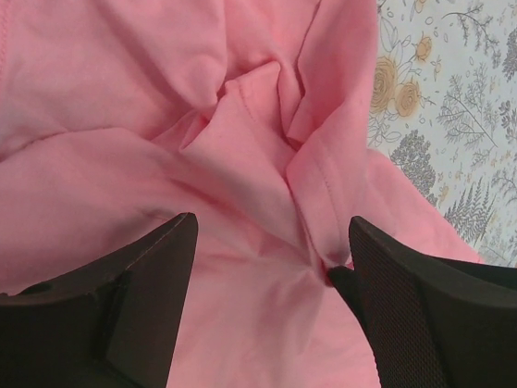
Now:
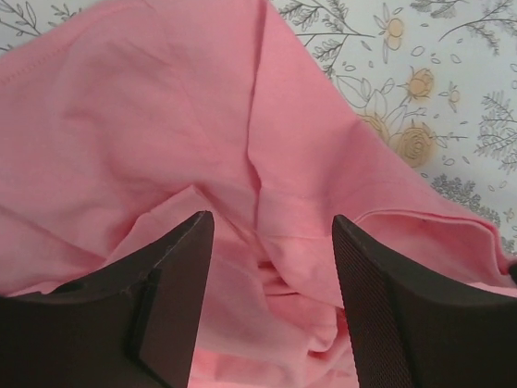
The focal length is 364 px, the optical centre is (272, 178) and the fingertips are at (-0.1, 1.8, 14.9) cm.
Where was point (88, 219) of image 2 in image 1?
[198, 63]
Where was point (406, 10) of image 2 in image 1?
out of view
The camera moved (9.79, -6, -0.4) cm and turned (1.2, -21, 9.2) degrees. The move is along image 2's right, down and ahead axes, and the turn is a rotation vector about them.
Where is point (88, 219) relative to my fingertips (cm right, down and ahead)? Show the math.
Same point in image 1: (198, 63)
Lens distortion: small
Corrected for the turn = (198, 63) rotated by (-1.2, 21, -9.2) degrees = (316, 75)
Parallax in x = 316 − 88 = 228 px
Pixels from centre = 316 − 272 = 44 px
Depth = (focal length × move right − pixels from centre × move ahead) / parallax = (364 × 9.79 − 44 × (-0.4)) / 228 = (3563.56 − (-17.6)) / 228 = 3581.16 / 228 = 15.7 cm
Right of the camera = (x − centre x) × depth / focal length = (88 − 272) × 15.7 / 364 = -7.9 cm
Down from the camera = (y − centre y) × depth / focal length = (219 − 178) × 15.7 / 364 = 1.8 cm
From the fingertips = (right, down, depth) − fingertips = (-7.9, 1.8, 15.7) − (-0.1, 1.8, 14.9) = (-7.8, 0.0, 0.8) cm
Would the fingertips close on that exact spot? no
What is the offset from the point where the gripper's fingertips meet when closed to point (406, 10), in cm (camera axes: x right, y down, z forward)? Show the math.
Same point in image 1: out of view, so can't triangulate
Depth by eye ≈ 21.0 cm
Right of the camera = (x − centre x) × depth / focal length = (406 − 272) × 21.0 / 364 = 7.7 cm
Down from the camera = (y − centre y) × depth / focal length = (10 − 178) × 21.0 / 364 = -9.7 cm
From the fingertips = (right, down, depth) − fingertips = (7.7, -9.7, 21.0) − (-0.1, 1.8, 14.9) = (7.8, -11.5, 6.1) cm
Would the fingertips close on that exact spot? no
